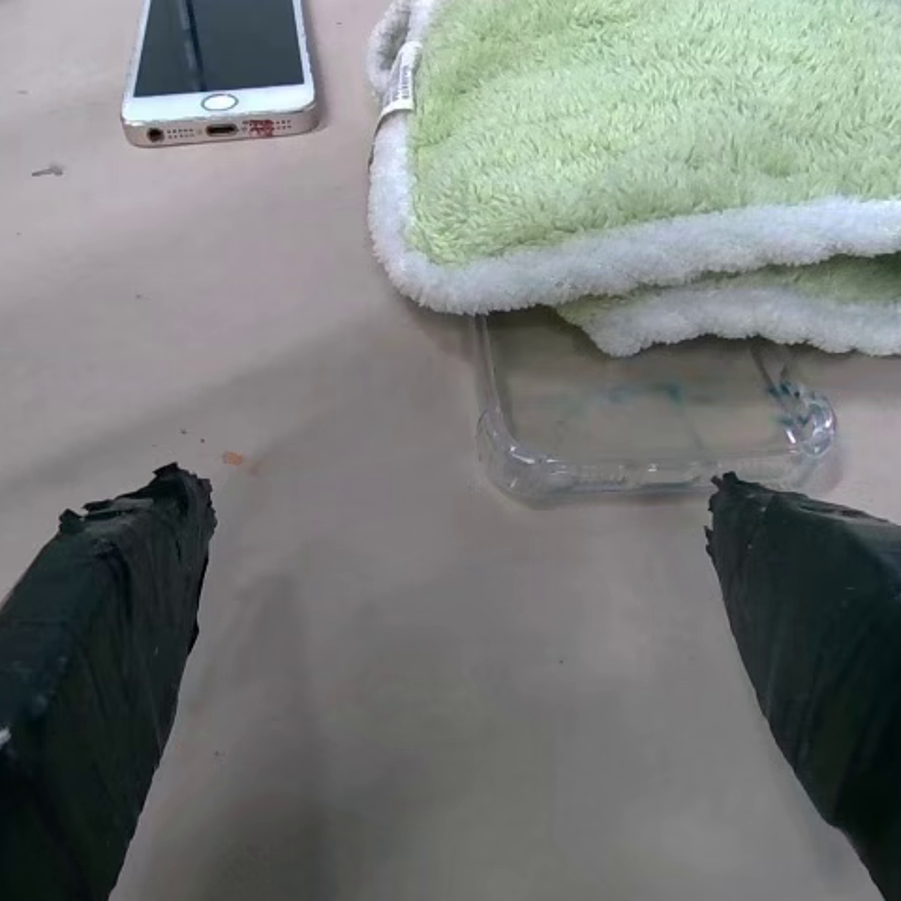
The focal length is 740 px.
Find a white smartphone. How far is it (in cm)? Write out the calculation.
Pixel: (218, 74)
Edges: (130, 73), (310, 73)
Size in pixels = 310 - 130 = 180 px
Physical size ≈ 5.6 cm
Depth = focal length · physical size / size in pixels = 740 · 5.6 / 180 = 23.0 cm
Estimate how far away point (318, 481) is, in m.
0.134
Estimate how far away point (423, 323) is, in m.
0.161
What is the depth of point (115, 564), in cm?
7.1
